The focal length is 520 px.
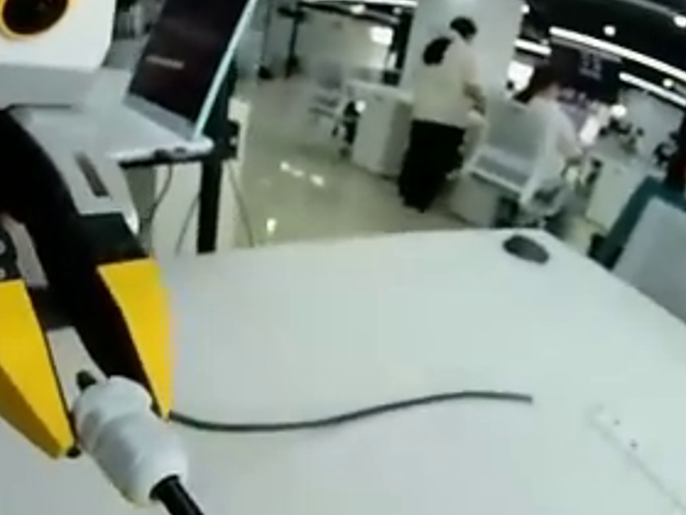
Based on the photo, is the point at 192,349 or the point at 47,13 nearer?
the point at 47,13

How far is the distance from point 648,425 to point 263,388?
47.2 cm

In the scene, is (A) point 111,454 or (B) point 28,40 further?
(B) point 28,40

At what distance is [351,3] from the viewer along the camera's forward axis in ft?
18.527

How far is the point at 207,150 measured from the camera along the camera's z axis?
62.0cm

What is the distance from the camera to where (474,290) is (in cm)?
75.8

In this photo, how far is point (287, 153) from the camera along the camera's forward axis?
14.960 feet

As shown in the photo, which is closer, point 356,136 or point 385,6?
point 356,136

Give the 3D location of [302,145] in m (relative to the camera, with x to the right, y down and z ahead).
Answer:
(-0.345, -1.051, 4.786)

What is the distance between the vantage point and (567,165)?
9.986 ft

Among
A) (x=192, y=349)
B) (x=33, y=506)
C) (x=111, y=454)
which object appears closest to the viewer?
(x=111, y=454)

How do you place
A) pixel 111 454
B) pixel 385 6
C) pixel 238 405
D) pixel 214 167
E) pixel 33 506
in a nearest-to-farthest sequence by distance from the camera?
1. pixel 111 454
2. pixel 33 506
3. pixel 238 405
4. pixel 214 167
5. pixel 385 6

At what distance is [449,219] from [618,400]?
320.2cm

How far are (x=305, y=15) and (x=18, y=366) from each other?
243.26 inches

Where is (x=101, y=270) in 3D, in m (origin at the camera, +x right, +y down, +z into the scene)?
(-0.068, 0.002, 0.137)

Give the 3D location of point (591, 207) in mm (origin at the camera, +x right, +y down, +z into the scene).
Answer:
(2628, -657, 5063)

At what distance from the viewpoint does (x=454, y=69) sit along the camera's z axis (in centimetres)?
345.2

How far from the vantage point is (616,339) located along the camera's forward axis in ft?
2.452

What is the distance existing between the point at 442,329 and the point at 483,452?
0.680 feet

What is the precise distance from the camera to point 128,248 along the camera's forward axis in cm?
14.9

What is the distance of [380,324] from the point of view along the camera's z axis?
1.956 ft

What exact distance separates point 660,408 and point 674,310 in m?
0.504

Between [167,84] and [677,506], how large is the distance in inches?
32.03
